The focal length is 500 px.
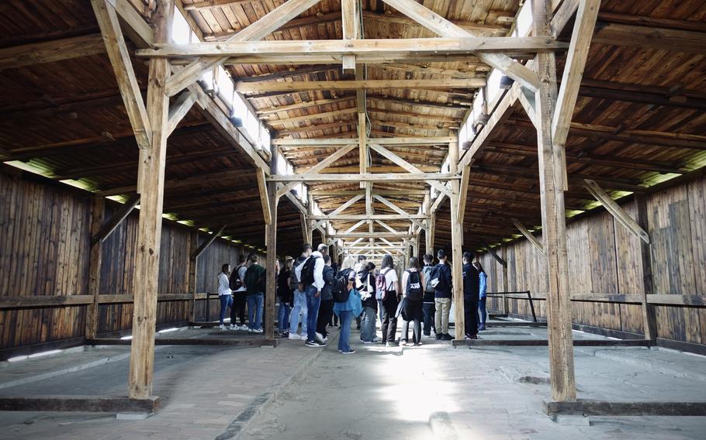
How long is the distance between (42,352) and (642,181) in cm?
1131

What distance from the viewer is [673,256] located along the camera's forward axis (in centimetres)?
893

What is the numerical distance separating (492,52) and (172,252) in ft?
36.5

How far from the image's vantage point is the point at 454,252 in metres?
10.4

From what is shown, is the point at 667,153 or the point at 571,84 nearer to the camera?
the point at 571,84

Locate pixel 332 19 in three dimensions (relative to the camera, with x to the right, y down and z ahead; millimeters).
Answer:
(-356, -3470, 8609)

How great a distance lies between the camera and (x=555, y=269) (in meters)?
4.93

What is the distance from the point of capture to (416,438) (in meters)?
4.00

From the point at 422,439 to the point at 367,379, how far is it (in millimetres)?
2585

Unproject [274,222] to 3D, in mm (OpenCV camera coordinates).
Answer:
(-1688, 58, 10664)

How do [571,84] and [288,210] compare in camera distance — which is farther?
[288,210]

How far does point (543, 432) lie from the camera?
4117 millimetres

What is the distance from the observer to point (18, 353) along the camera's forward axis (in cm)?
793

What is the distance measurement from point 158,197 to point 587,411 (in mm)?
4686

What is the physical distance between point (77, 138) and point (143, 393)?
4632 millimetres

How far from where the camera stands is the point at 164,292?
1341cm

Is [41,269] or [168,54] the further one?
[41,269]

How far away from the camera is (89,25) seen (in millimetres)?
5055

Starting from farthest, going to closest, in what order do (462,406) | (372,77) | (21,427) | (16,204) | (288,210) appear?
(288,210)
(372,77)
(16,204)
(462,406)
(21,427)

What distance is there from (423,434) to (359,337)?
25.2 feet

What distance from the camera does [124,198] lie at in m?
10.8

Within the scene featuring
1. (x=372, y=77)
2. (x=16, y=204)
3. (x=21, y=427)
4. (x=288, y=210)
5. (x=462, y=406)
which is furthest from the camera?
(x=288, y=210)

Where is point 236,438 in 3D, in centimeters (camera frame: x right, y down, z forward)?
(-89, 168, 381)
